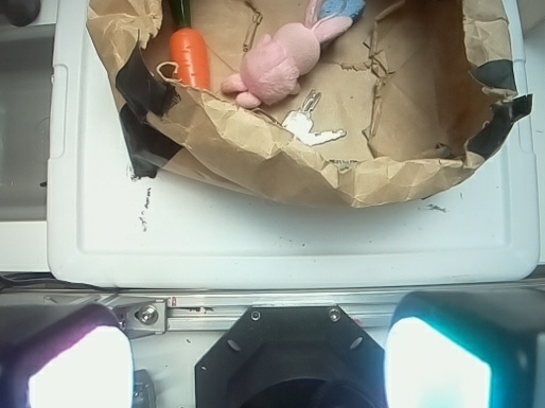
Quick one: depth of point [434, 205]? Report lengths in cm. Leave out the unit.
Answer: 29.7
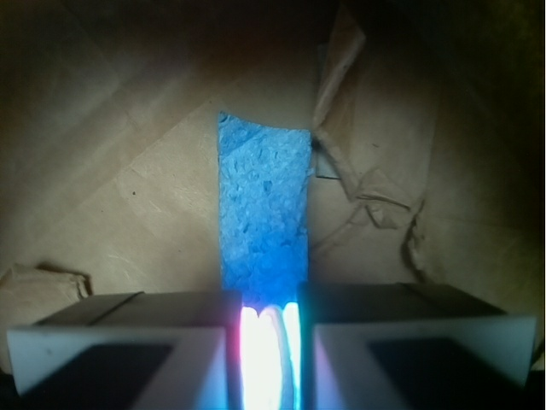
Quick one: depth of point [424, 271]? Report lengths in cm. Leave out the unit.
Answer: 9.6
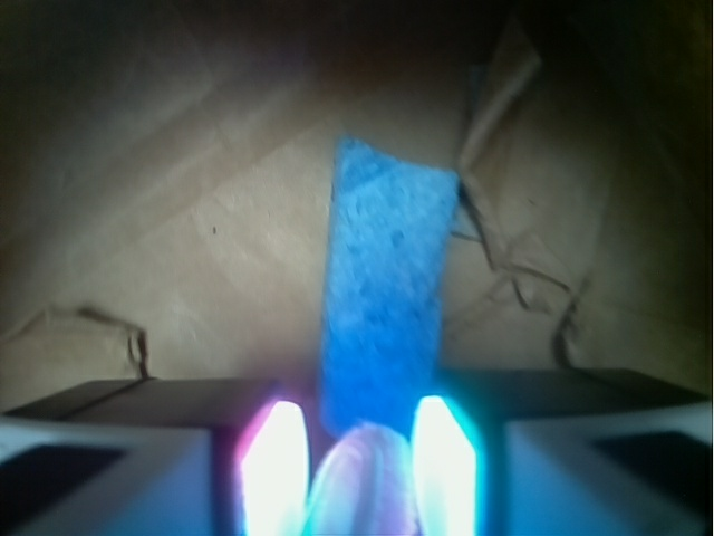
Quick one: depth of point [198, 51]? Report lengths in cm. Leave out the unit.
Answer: 9.0
